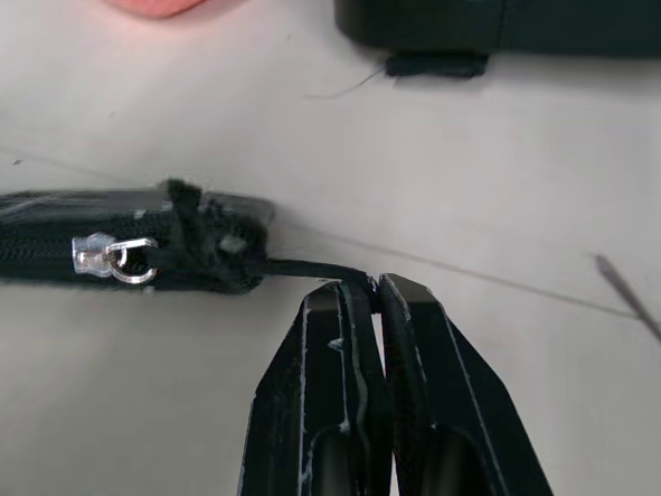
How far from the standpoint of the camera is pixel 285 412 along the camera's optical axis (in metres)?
0.06

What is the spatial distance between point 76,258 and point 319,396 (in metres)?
0.12

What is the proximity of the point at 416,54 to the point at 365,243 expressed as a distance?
5.18 inches

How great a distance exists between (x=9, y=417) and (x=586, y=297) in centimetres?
25.7

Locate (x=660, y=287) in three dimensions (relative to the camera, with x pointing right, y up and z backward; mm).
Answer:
(150, -18, -203)

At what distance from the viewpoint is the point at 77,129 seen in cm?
27.1

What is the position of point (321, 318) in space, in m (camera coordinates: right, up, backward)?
(-0.002, -0.012, -0.076)

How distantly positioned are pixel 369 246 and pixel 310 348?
149 millimetres

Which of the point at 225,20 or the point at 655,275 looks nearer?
the point at 655,275

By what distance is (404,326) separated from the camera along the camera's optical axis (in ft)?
0.24

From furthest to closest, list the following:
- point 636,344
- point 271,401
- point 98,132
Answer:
point 98,132 > point 636,344 > point 271,401

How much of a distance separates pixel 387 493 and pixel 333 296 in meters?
0.03

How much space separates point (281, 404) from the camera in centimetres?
6.2

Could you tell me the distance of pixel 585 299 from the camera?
0.20 m

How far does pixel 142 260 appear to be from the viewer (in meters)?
0.14

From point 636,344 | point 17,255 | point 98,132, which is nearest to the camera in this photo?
point 17,255

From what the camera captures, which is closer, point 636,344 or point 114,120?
point 636,344

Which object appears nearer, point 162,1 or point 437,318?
point 437,318

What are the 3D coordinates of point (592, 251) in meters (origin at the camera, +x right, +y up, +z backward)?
(0.125, -0.002, -0.213)

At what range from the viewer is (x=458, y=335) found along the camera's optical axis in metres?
0.07

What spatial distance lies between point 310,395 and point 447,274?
6.20 inches

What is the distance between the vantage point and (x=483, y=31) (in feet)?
0.80

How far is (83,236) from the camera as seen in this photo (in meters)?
0.14
